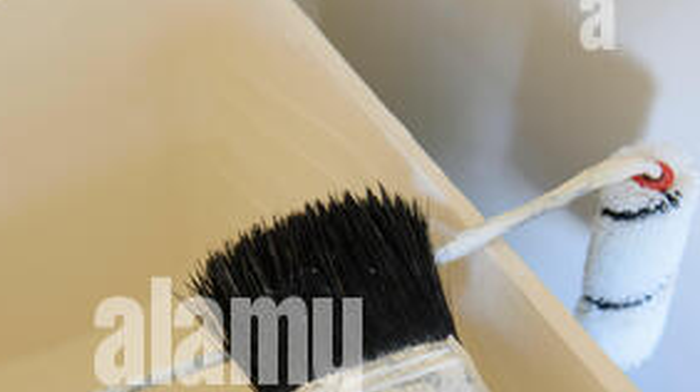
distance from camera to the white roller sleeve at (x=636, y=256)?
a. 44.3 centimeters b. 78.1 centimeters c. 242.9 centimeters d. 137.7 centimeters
b.
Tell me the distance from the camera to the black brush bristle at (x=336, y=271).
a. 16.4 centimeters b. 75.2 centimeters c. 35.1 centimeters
b.
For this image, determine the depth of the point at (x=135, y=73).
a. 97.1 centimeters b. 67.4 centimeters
a.
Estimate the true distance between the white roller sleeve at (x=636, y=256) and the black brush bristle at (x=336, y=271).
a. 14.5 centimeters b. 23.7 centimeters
a.
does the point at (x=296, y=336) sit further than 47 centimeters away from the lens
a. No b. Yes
b.
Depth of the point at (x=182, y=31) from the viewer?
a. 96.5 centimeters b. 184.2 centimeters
a.
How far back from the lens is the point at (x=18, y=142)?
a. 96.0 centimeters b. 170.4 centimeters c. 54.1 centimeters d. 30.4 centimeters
a.
